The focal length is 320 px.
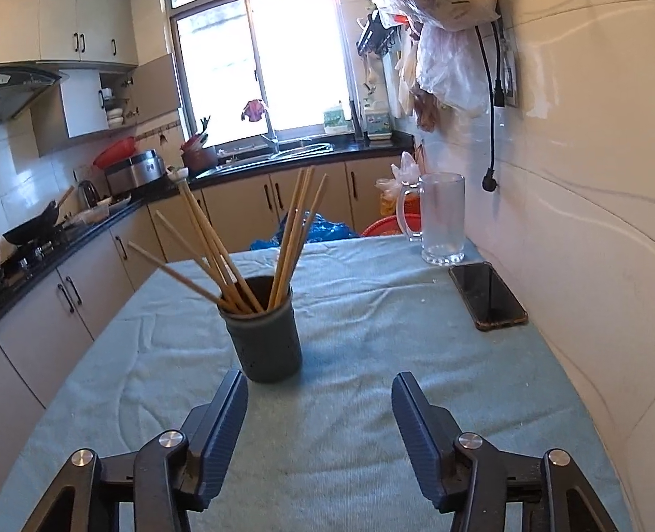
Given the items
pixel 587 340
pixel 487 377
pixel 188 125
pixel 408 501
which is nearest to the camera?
pixel 408 501

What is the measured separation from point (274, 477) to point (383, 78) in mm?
1900

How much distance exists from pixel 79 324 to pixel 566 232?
1.507 meters

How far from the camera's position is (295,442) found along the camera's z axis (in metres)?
0.268

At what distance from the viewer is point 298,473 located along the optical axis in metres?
0.238

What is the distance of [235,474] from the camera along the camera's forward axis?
0.239 meters

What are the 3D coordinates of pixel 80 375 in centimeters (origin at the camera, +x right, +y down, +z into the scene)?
(-39.3, 16.4, 37.0)

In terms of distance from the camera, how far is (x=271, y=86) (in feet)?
6.054

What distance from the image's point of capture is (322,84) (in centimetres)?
184.8

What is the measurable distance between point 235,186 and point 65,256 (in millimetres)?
882

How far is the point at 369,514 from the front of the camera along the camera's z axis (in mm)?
194

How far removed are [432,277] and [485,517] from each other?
0.480m

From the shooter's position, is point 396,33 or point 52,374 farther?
point 396,33

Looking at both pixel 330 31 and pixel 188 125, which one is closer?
pixel 330 31

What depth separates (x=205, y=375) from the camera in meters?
0.365

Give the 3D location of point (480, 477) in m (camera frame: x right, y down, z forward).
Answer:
(0.037, 0.049, 0.056)

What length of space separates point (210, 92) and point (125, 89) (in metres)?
0.649

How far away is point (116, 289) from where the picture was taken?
123.5cm

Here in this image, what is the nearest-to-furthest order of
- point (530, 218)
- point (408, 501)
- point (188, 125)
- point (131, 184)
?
point (408, 501) < point (530, 218) < point (131, 184) < point (188, 125)

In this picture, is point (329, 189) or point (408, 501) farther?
point (329, 189)

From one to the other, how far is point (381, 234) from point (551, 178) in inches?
25.32

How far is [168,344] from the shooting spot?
43.1 cm

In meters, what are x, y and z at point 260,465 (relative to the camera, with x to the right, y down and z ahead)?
(-0.061, 0.183, 0.247)
